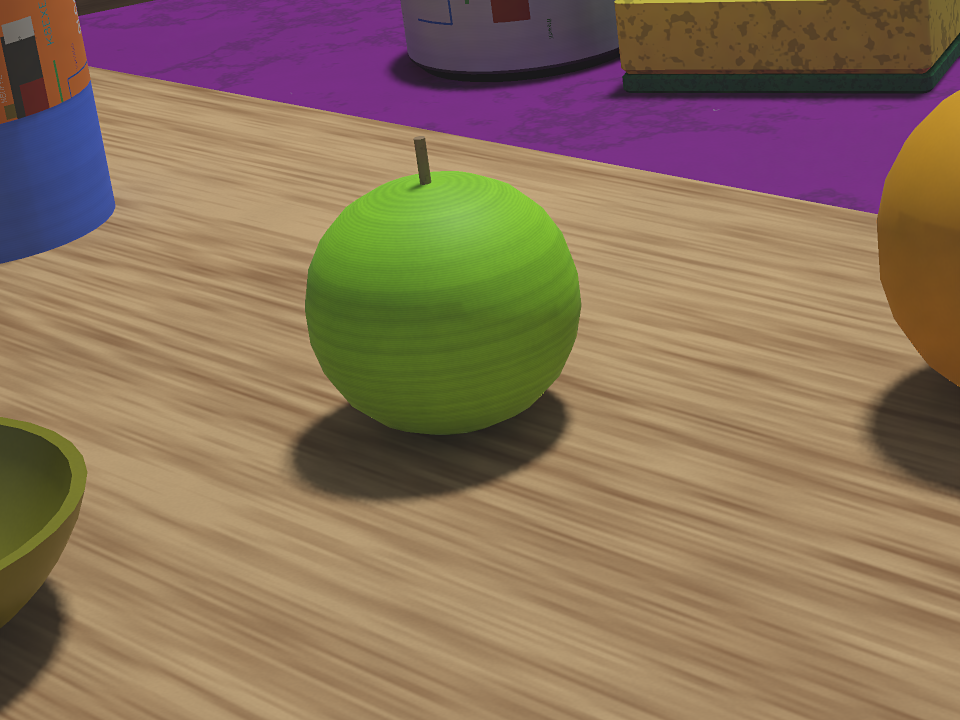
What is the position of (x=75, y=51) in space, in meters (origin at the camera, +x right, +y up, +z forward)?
(-0.117, 0.089, 0.653)

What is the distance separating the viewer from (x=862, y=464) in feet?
1.504

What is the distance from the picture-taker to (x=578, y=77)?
750mm

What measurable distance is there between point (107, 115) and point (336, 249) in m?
0.323

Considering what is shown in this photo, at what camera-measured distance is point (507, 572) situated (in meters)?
0.435

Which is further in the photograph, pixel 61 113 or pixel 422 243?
pixel 61 113

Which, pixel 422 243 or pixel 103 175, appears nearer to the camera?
pixel 422 243

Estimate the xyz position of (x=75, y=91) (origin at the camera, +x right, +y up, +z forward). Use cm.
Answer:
(-11.7, 7.8, 65.2)

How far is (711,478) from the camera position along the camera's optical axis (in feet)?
1.514

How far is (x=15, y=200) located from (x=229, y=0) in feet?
0.979

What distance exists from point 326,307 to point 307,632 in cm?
8.3

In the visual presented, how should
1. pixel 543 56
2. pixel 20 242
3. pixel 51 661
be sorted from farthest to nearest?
pixel 543 56, pixel 20 242, pixel 51 661

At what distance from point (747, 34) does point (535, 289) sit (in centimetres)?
25.3

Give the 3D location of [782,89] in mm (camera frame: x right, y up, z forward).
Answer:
(94, 84, 702)

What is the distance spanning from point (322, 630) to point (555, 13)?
0.364 meters

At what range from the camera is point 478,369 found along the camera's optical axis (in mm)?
470

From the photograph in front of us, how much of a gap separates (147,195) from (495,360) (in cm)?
24.8

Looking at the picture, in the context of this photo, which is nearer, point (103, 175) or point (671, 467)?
point (671, 467)

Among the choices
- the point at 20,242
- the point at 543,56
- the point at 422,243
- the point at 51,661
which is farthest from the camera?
the point at 543,56

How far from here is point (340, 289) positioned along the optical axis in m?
0.474

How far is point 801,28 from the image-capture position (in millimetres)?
692

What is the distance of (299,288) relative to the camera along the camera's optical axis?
0.596m

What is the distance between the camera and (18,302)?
0.614 metres
